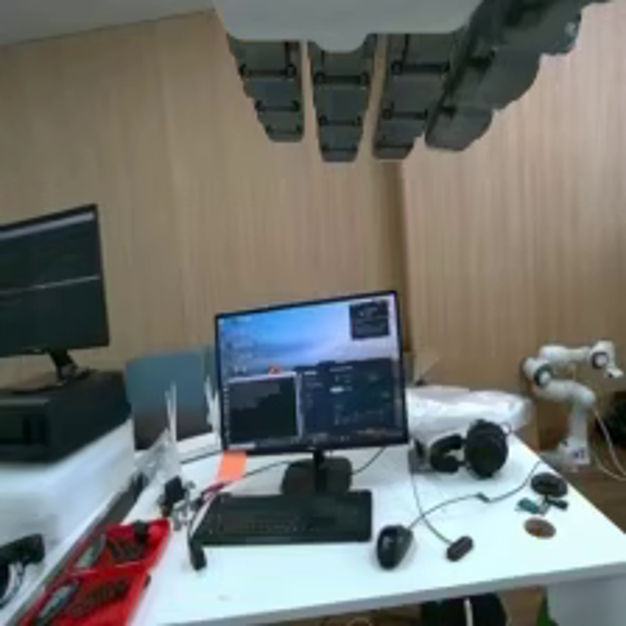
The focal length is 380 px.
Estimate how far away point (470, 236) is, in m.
2.587
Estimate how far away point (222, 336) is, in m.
1.144
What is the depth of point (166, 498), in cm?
107.4
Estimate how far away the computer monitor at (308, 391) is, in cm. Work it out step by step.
True size ≈ 52.6 cm
Endpoints: (222, 397), (403, 386)
Size in pixels = sqrt((403 - 222)^2 + (397 - 386)^2) = 181 px
Distance = focal length * true size / size in pixels = 380 * 52.6 / 181 = 110.4 cm
